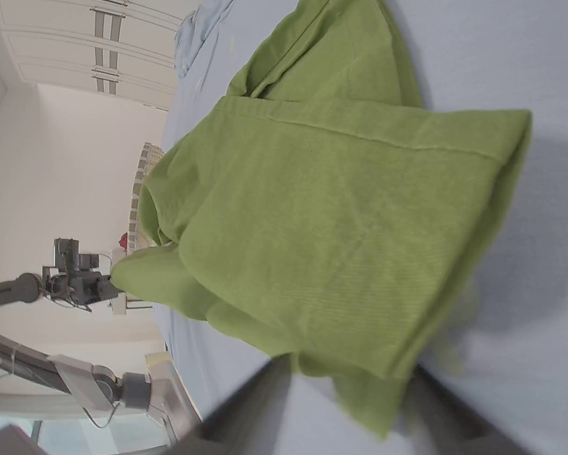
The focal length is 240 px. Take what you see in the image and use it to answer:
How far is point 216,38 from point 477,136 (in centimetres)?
61.9

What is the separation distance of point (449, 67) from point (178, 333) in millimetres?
438

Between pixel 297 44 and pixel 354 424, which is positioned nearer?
pixel 354 424

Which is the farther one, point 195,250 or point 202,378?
point 202,378

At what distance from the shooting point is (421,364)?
5.6 cm

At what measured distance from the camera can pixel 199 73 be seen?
1.804 feet

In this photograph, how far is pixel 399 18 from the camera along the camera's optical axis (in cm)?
8.4

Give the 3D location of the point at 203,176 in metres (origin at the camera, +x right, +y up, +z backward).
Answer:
(-0.077, 0.047, -0.227)

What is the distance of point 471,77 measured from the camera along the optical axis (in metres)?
0.057

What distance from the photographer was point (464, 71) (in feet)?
0.194

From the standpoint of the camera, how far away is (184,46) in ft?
2.759

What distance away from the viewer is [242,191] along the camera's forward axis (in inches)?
4.71

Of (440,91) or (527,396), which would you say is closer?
(527,396)

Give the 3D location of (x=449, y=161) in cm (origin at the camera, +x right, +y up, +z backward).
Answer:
(4.6, 1.9, -5.6)

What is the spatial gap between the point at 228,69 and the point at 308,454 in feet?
1.350

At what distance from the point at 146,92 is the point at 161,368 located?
86.47 inches

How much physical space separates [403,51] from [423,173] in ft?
0.201

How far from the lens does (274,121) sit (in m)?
0.117

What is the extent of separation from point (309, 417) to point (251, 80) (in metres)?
0.240

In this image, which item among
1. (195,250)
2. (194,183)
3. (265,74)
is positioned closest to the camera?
(195,250)

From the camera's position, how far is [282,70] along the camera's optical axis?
145 mm

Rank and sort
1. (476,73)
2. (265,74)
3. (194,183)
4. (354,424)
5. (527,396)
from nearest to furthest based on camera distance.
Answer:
(527,396) < (476,73) < (354,424) < (265,74) < (194,183)

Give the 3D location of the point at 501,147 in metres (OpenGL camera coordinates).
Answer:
(0.057, 0.023, -0.046)
